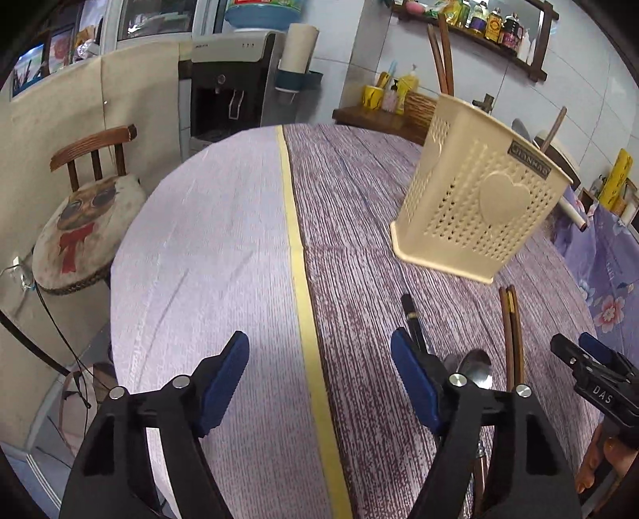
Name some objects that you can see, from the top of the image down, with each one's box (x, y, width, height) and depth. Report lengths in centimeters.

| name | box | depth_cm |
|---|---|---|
| yellow pump bottle | [396, 65, 23, 50] | 81.4 |
| yellow cup | [362, 85, 22, 25] | 85.0 |
| wicker basket | [404, 91, 33, 39] | 65.3 |
| beige plastic basket | [391, 95, 181, 188] | 15.7 |
| wooden wall shelf | [332, 105, 96, 41] | 70.7 |
| wooden chopstick | [507, 285, 18, 102] | 16.7 |
| wooden chopstick | [499, 287, 16, 104] | 21.7 |

